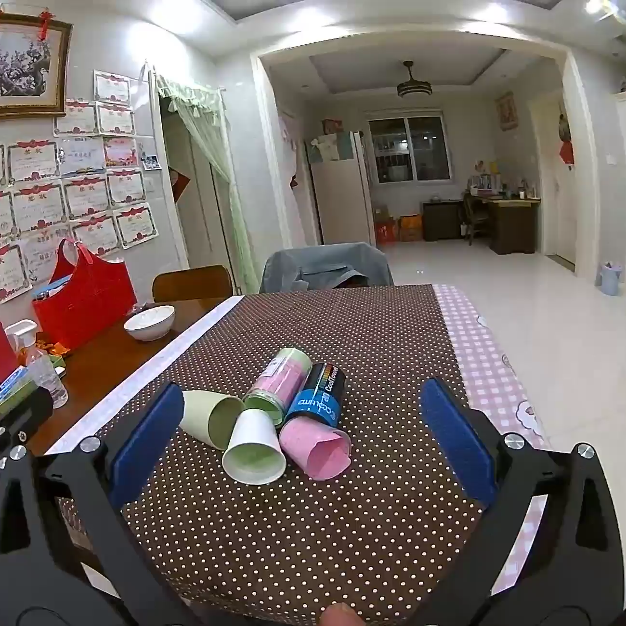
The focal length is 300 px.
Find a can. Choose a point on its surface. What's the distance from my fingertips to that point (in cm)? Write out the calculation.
Where the fingertips would meet: pixel (304, 380), depth ≈ 12.9 cm
Can: pixel (318, 400), depth ≈ 35.5 cm
Ahead = object depth − fingertip depth = 35.5 − 12.9 = 22.6 cm
Right of the fingertips ≈ 2.0 cm
Down from the fingertips ≈ 9.1 cm
Straight-line distance = √(ahead² + right² + down²) = √(22.6² + 2.0² + 9.1²) = 24.4 cm
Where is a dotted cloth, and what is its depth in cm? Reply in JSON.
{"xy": [369, 538], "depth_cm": 21.5}
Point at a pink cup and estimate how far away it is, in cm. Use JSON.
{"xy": [318, 449], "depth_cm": 31.1}
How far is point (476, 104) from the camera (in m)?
3.512
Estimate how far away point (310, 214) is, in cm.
350.9
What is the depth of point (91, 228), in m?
1.061
